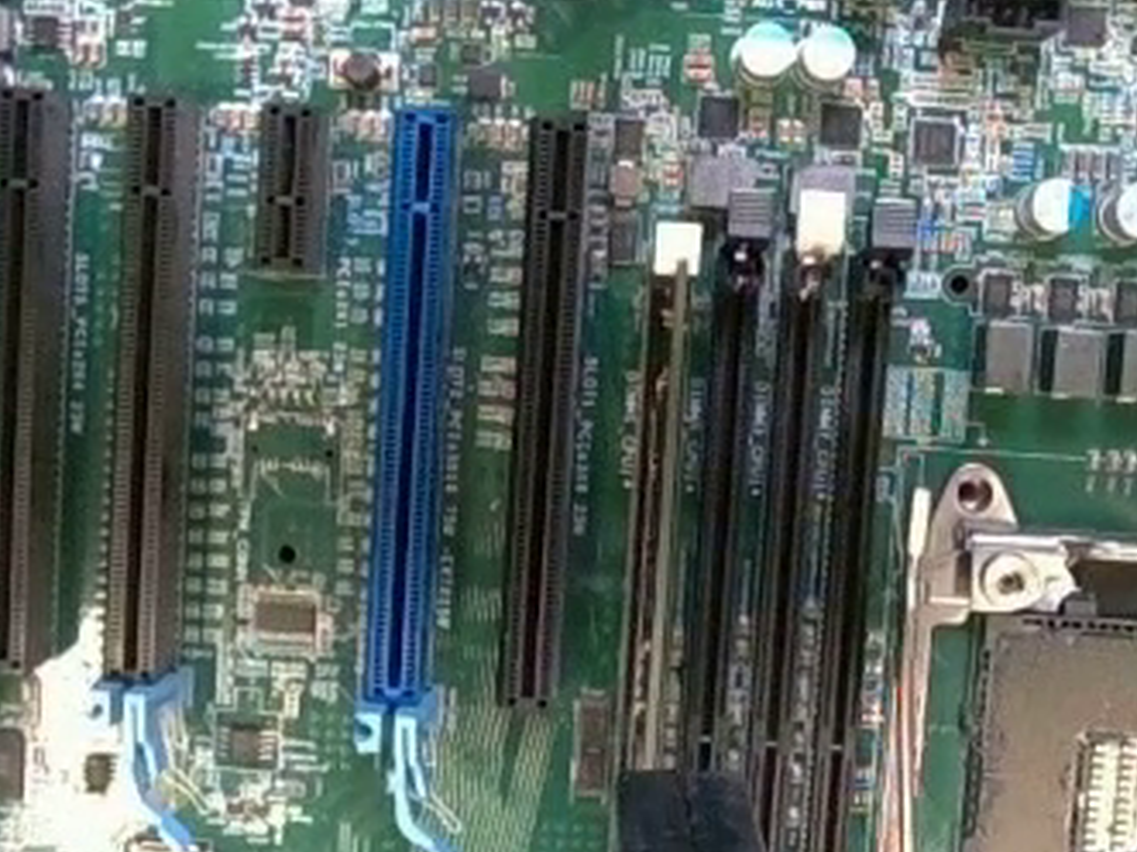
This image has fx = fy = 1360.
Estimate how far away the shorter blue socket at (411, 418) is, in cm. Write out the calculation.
True size ≈ 9.1 cm
Opposite edges: (395, 713), (429, 109)
Apparent size = √((429 - 395)² + (713 - 109)²) = 605 px
Distance from the camera = focal length · true size / apparent size = 1360 · 9.1 / 605 = 20.5 cm
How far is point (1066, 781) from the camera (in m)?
0.211
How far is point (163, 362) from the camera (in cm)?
20.5
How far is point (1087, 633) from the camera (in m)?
0.209
